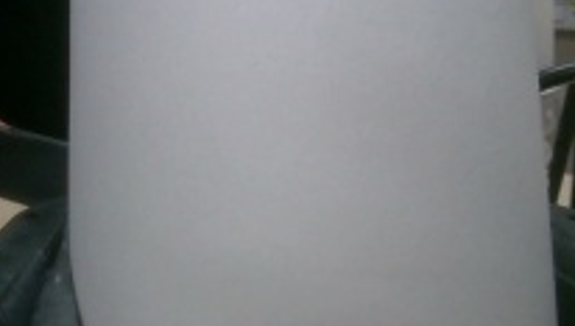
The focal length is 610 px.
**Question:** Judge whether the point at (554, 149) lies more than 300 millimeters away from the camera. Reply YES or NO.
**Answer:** NO

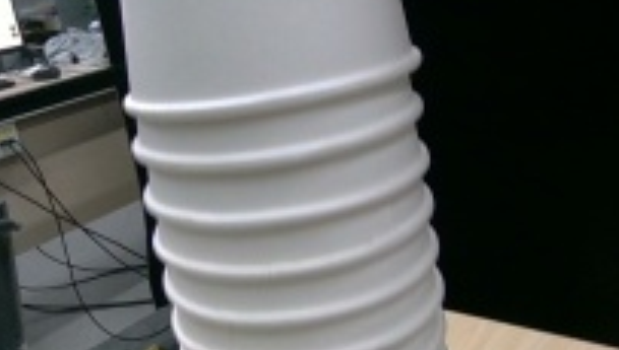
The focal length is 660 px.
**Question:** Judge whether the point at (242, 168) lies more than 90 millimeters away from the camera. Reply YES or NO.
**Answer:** YES

